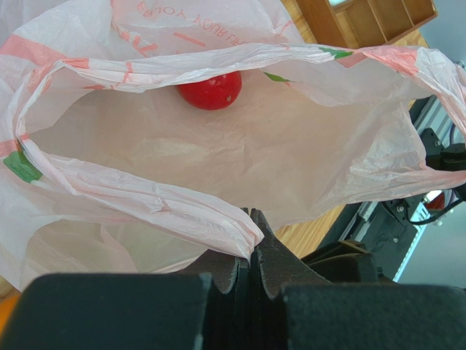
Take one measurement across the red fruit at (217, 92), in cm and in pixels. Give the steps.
True size: about 6.7 cm
Endpoints: (185, 100), (241, 87)
Apparent size = sqrt((241 - 185)^2 + (100 - 87)^2) = 57 px
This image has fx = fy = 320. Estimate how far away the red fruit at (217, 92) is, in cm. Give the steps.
Depth = focal length * true size / apparent size = 320 * 6.7 / 57 = 37.6 cm
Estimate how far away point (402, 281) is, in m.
0.537
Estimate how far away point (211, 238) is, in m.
0.100
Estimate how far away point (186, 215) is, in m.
0.102
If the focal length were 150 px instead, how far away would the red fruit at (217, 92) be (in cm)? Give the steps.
Depth = focal length * true size / apparent size = 150 * 6.7 / 57 = 17.6 cm
